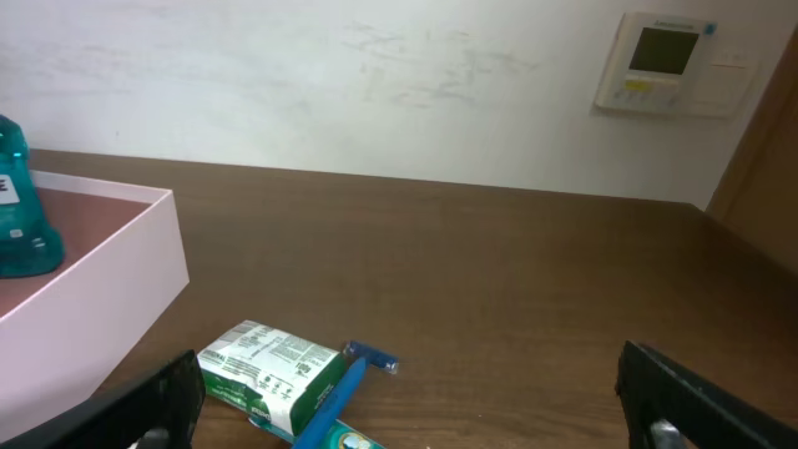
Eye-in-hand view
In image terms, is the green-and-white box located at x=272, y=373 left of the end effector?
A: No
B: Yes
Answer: B: Yes
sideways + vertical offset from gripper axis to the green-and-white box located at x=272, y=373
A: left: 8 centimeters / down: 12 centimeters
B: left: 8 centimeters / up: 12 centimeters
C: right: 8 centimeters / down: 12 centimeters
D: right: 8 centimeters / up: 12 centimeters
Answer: A: left: 8 centimeters / down: 12 centimeters
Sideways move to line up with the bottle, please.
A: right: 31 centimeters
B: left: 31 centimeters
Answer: B: left: 31 centimeters
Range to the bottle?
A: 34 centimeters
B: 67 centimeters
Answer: A: 34 centimeters
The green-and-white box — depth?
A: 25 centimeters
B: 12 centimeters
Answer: A: 25 centimeters
